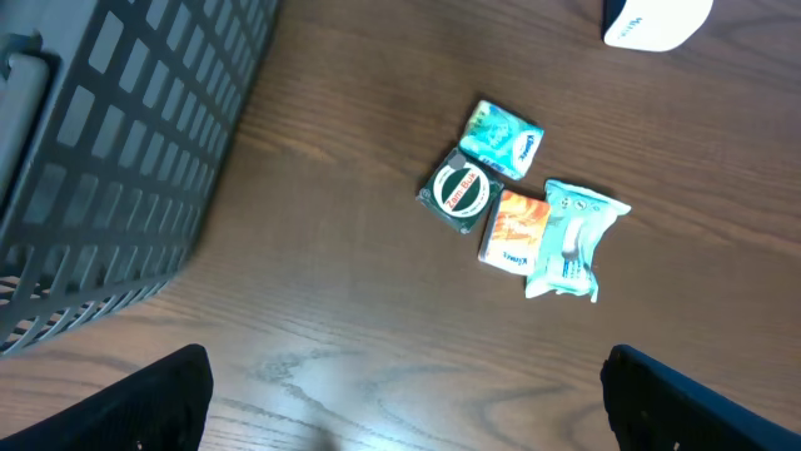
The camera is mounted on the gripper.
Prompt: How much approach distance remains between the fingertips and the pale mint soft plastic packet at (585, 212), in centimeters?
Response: 29.5 cm

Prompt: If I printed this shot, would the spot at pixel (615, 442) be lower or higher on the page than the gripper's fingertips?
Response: Lower

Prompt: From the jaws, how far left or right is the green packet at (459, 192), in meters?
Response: 0.056 m to the right

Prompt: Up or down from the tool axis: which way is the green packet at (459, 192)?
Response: Down

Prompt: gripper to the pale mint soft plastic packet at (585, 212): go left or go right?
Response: Right

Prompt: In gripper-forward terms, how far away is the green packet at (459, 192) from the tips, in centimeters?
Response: 30.6 cm

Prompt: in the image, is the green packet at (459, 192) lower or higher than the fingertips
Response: Higher

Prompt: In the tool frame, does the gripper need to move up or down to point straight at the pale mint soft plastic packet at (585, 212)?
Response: Down

